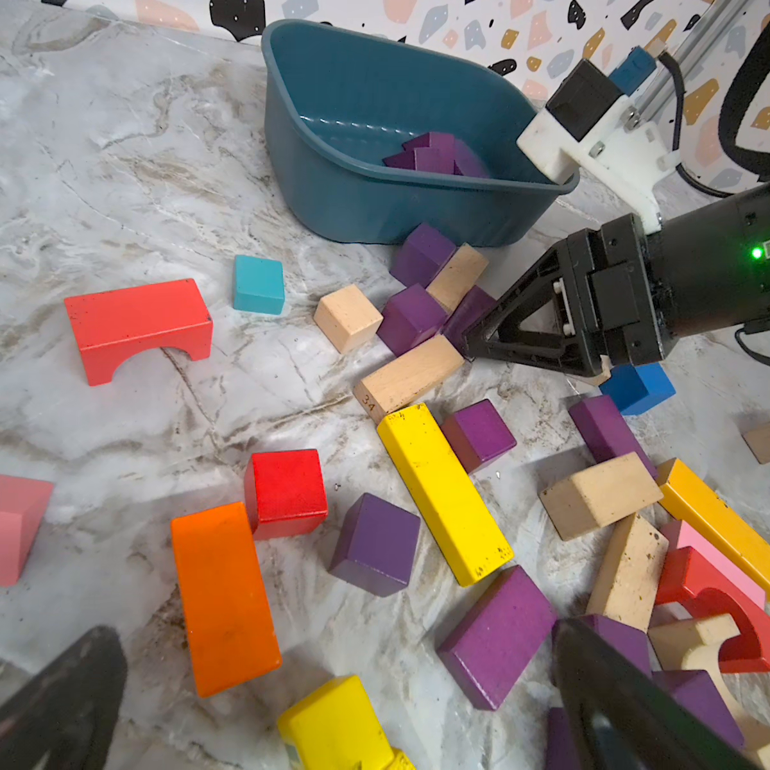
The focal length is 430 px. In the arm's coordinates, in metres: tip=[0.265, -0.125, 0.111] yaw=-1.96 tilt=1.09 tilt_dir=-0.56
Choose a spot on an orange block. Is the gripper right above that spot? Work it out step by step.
Orange block: at (226, 601)
Where the gripper would land: (281, 663)
Error right in the picture: about -0.021 m
Error up in the picture: about 0.017 m
Picture right, in the arm's axes = (cos(yaw), sin(yaw)) = (cos(-1.96), sin(-1.96)) = (-0.379, -0.925)
Picture up, in the arm's axes = (-sin(yaw), cos(yaw)) = (0.925, -0.379)
Move = error right * picture right + error up * picture up = -0.021 * (-0.379, -0.925) + 0.017 * (0.925, -0.379) = (0.024, 0.013) m
New position = tip + move = (0.265, -0.125) + (0.024, 0.013) = (0.289, -0.112) m
Length of the move = sqrt(0.024^2 + 0.013^2) = 0.027 m
Lined up (within 0.02 m)? 0.027 >= 0.02, so no
